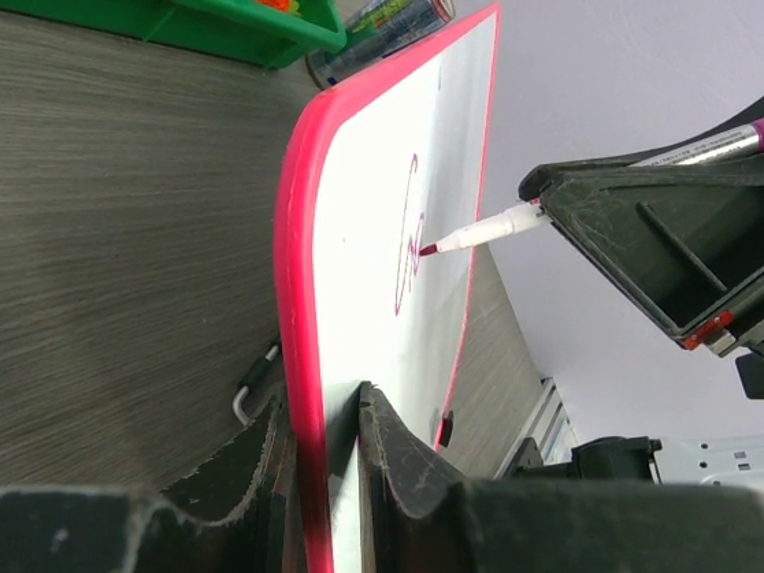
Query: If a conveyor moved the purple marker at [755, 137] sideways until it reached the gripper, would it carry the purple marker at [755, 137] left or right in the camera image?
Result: Left.
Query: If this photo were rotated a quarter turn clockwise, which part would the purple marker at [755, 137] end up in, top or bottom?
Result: Bottom.
